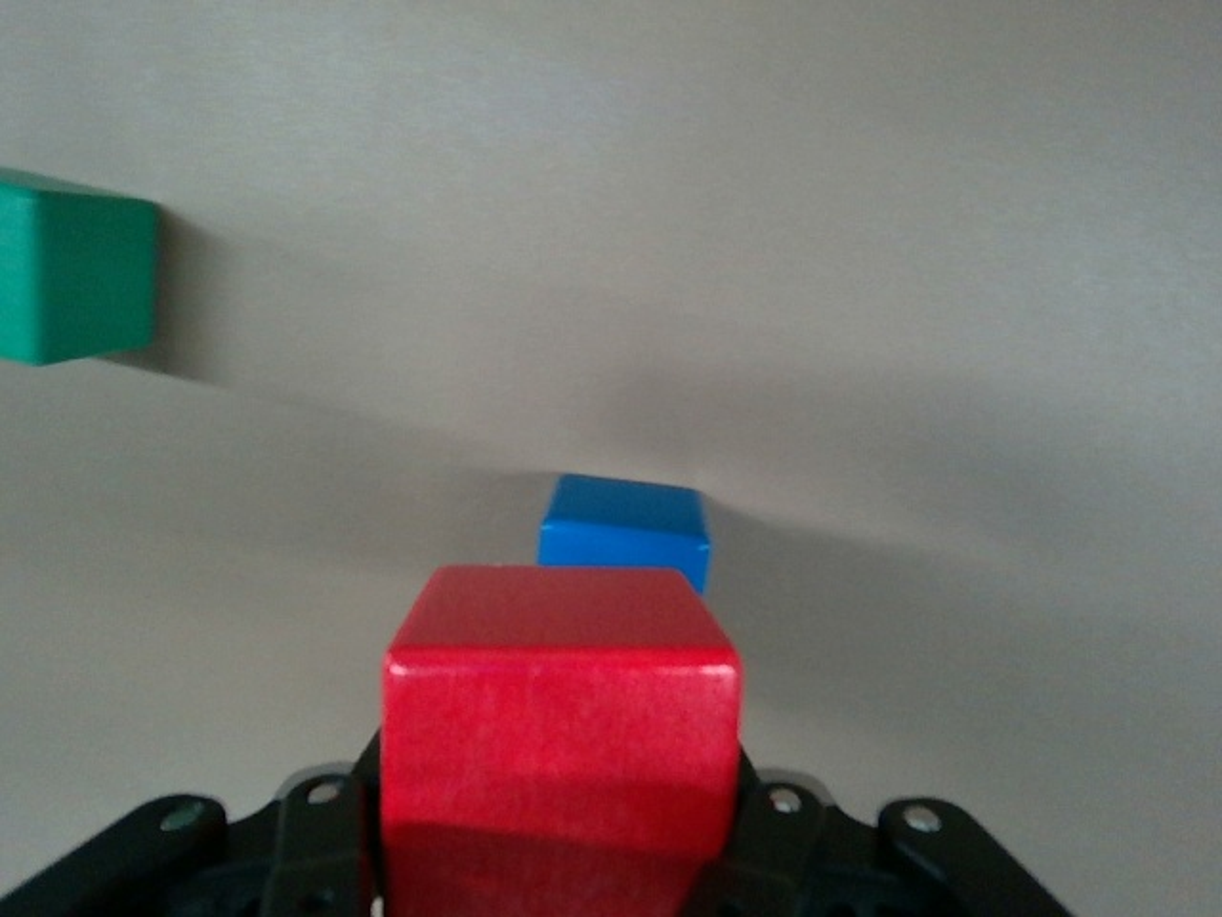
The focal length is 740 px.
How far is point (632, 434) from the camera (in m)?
0.252
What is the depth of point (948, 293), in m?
0.235
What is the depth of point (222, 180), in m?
0.237
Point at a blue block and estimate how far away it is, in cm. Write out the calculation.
Location: (625, 533)
Edges: (544, 514), (711, 544)
Size in pixels = sqrt((711 - 544)^2 + (544 - 514)^2) = 170 px
Real size: about 5.0 cm
Distance = focal length * real size / size in pixels = 740 * 5.0 / 170 = 21.8 cm
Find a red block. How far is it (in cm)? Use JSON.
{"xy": [560, 726], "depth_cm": 10.5}
